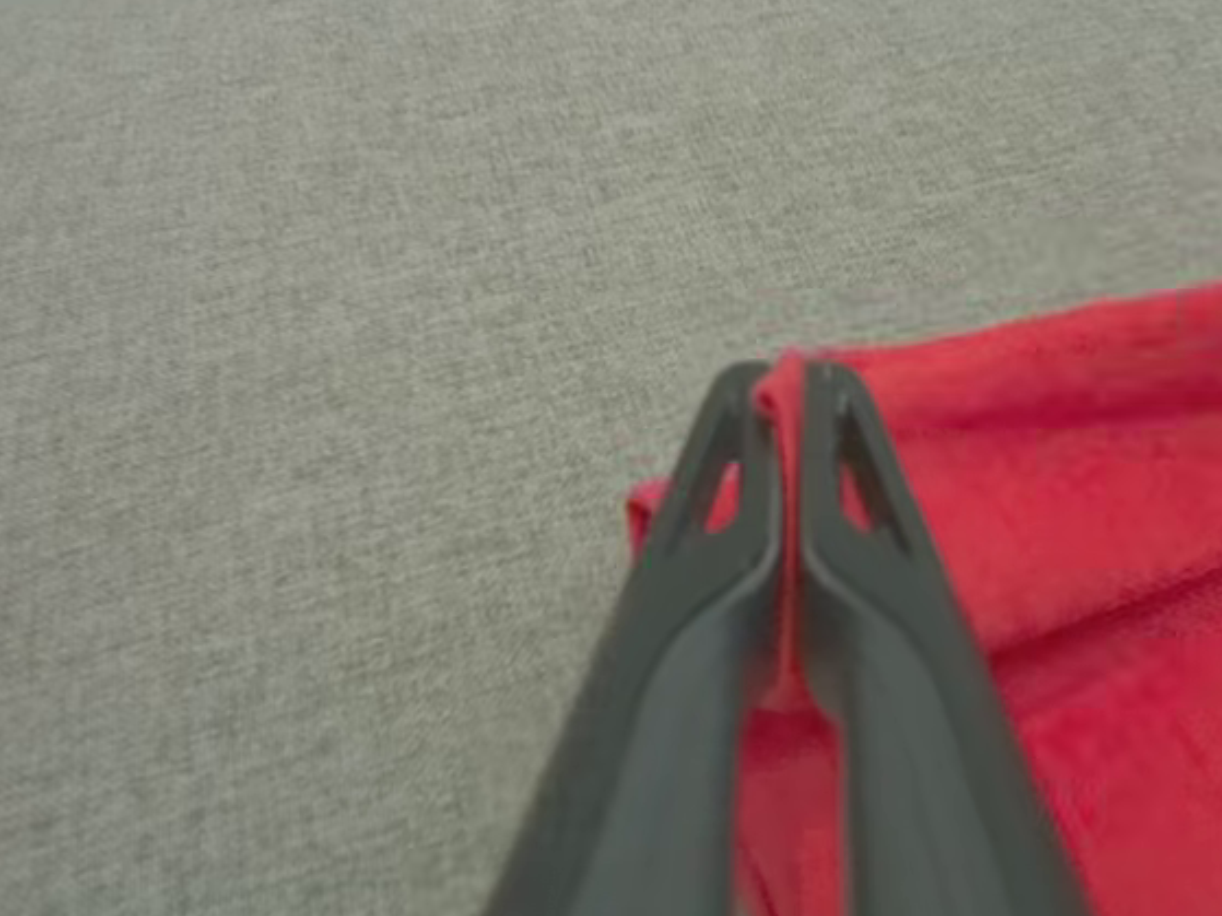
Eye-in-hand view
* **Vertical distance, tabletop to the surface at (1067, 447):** 0.0 cm.
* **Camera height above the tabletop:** 12.6 cm.
